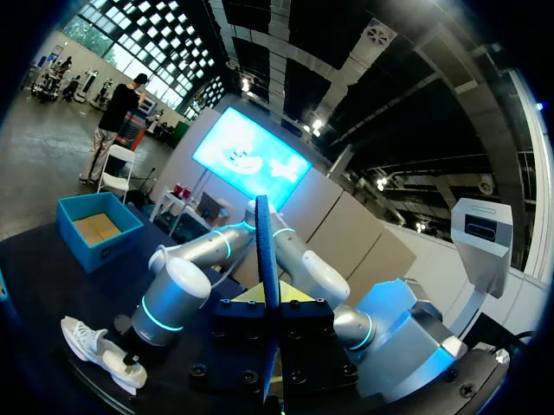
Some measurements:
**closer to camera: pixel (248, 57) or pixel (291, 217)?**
pixel (291, 217)

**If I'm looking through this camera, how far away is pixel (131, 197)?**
7.4 feet

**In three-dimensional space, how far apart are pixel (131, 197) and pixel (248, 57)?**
18.7 feet

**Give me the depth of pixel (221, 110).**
22.6 feet

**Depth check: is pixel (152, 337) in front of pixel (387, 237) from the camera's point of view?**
yes

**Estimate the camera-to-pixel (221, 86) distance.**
20.9 feet

